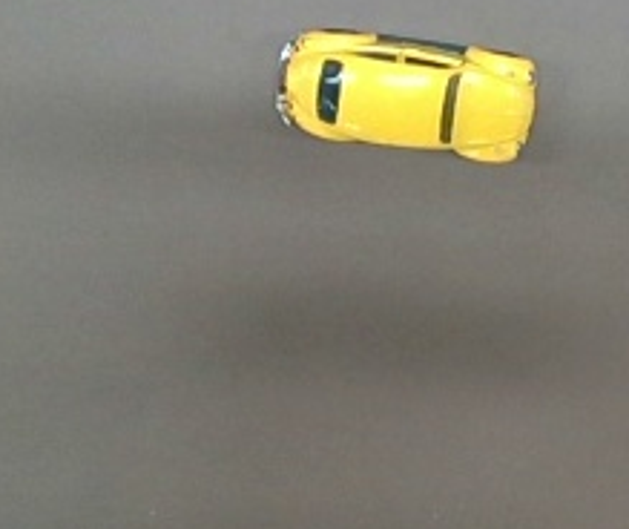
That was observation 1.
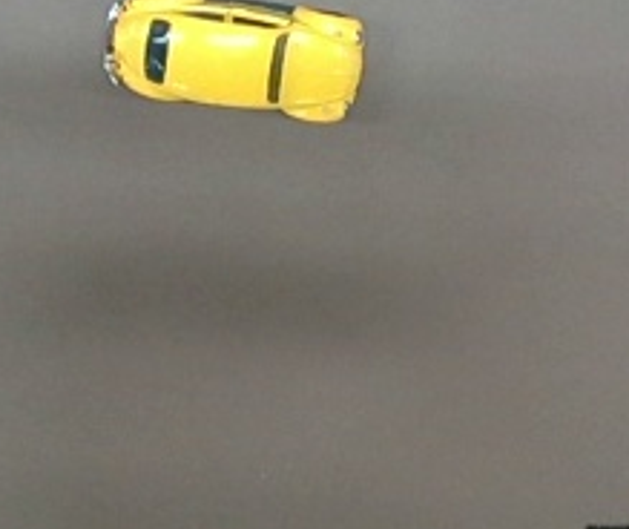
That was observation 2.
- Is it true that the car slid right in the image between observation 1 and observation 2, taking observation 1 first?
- no
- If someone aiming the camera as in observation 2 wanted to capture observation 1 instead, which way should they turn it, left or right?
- left
